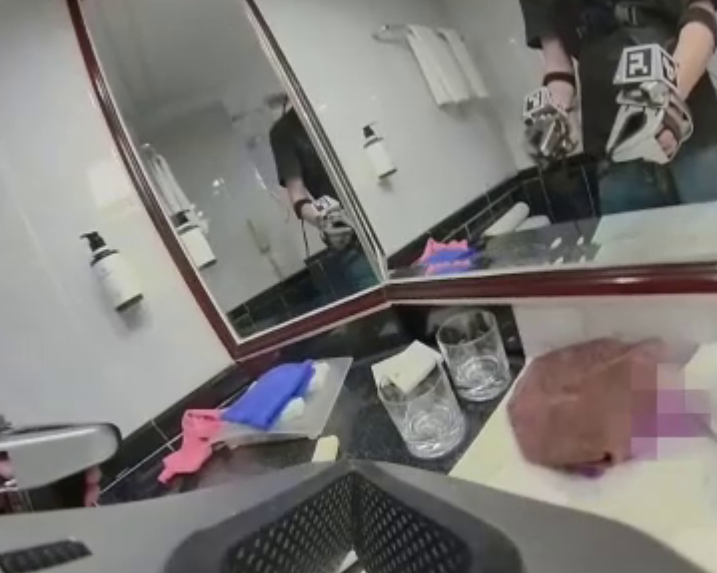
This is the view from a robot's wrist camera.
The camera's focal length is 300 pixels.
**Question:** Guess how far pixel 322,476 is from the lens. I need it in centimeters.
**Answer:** 9.1 cm

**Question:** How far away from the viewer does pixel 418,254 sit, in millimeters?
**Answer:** 1023 mm

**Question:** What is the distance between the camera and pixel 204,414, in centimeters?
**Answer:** 54.0 cm

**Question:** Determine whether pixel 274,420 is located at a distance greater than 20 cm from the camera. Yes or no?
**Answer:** Yes

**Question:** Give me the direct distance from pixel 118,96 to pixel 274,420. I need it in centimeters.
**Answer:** 76.6 cm

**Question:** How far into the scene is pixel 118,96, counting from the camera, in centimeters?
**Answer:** 51.8 cm

